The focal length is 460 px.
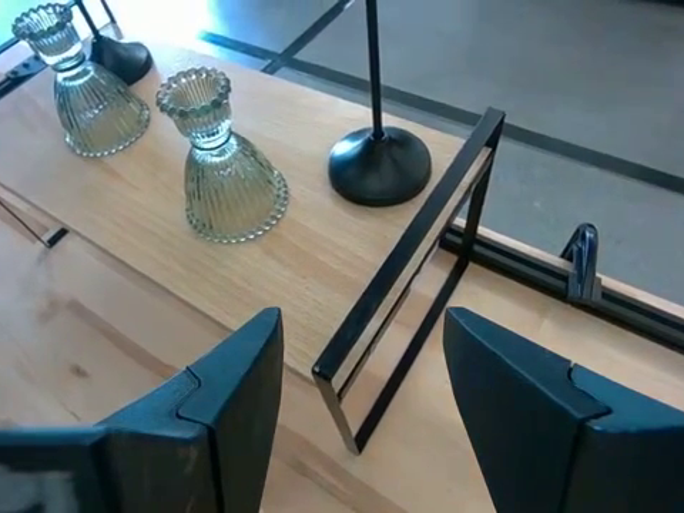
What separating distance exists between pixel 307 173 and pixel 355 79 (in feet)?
6.063

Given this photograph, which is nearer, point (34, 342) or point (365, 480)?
point (365, 480)

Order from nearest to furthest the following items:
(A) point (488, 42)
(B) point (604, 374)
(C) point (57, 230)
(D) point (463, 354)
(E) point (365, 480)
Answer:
(D) point (463, 354) → (E) point (365, 480) → (B) point (604, 374) → (C) point (57, 230) → (A) point (488, 42)

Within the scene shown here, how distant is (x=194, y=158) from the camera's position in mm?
276

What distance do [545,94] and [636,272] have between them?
848 mm

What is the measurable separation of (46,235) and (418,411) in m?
0.440

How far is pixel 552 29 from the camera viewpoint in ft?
6.928

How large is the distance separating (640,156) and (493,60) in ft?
2.427

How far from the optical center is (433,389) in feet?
1.246

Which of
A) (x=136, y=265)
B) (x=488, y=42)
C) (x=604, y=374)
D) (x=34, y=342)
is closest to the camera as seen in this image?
(x=136, y=265)

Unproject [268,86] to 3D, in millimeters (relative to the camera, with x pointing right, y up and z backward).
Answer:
(-60, 140, -378)

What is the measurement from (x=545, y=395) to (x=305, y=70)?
2.209 m

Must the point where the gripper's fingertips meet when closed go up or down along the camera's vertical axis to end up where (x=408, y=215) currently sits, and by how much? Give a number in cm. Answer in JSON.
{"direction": "up", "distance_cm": 4.4}

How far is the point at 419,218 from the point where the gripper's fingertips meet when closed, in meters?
0.154

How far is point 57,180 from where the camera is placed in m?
0.340

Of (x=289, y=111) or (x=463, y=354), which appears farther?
(x=289, y=111)

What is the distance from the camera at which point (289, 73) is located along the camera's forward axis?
2.089 meters

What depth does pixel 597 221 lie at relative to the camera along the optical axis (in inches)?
58.57

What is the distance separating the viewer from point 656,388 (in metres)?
0.366

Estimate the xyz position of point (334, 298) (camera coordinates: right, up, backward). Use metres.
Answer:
(-0.005, -0.024, -0.264)

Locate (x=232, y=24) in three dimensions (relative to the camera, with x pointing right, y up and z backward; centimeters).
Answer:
(-56.6, 120.0, -237.4)

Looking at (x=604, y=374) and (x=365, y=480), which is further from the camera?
(x=604, y=374)

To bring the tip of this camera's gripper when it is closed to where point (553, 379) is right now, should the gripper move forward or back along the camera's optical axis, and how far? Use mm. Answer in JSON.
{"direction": "back", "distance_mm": 37}

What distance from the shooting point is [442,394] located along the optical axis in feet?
1.237

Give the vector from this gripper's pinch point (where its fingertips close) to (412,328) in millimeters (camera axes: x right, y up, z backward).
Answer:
(54, -45, -301)

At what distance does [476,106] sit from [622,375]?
5.476ft

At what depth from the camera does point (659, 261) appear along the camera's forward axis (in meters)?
1.390
